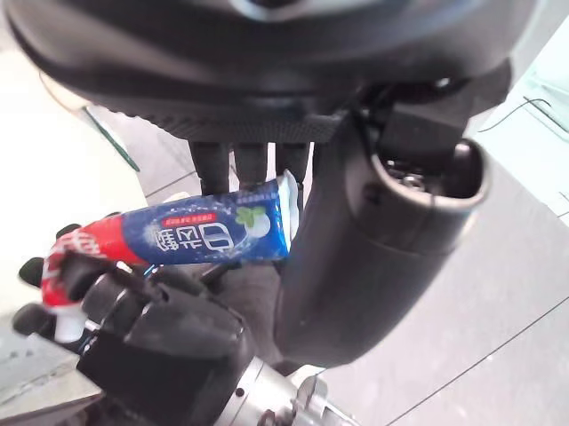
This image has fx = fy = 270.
closest between the spot at pixel <331, 318> and the spot at pixel <500, 91> ... The spot at pixel <500, 91>
depth to the spot at pixel <21, 251> ... 320 mm
the spot at pixel <242, 112> to the spot at pixel <422, 270> straight line ... 67 mm
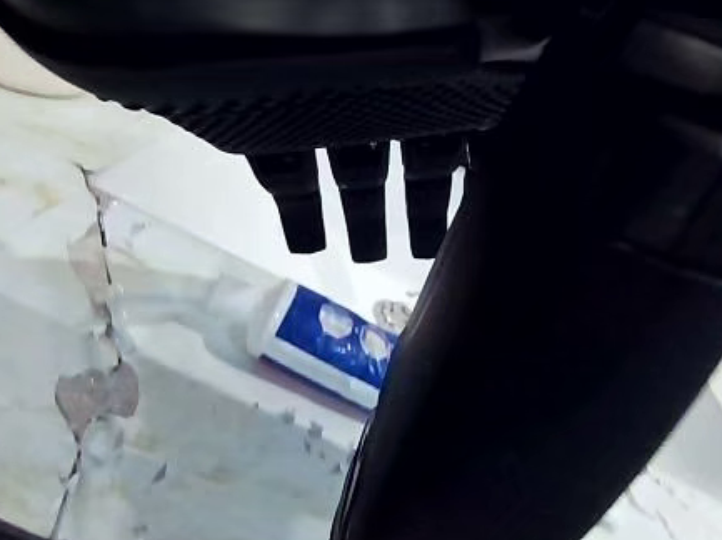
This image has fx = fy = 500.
depth to the spot at pixel <215, 84> ... 73 mm
the spot at pixel <174, 422> to the spot at pixel <120, 385> straight line ... 25 mm
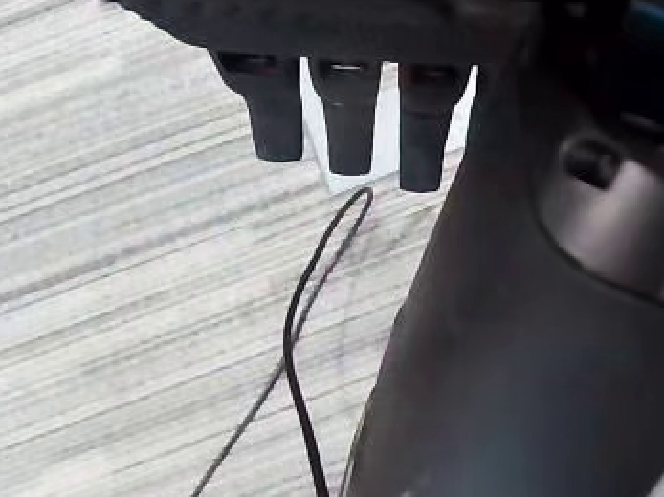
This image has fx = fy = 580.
depth to the spot at pixel <10, 199> ... 759 mm
the spot at pixel <243, 165> to the spot at pixel <10, 199> straight line ... 278 mm
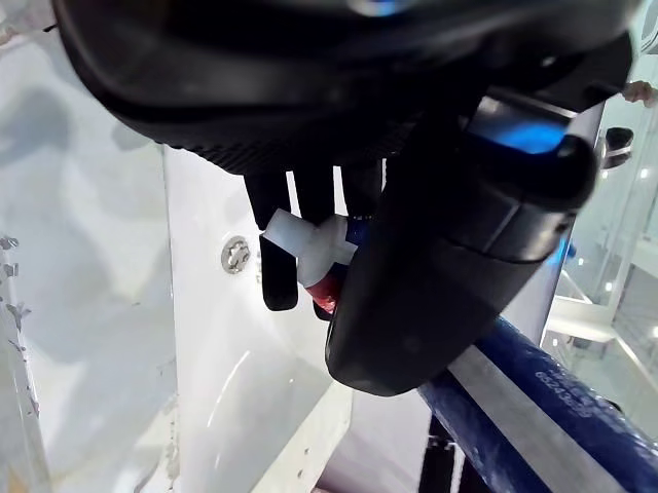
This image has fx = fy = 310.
depth to the spot at pixel <52, 108> ... 139 mm
the spot at pixel <367, 152> to the spot at pixel <20, 129> straight line ... 157 mm
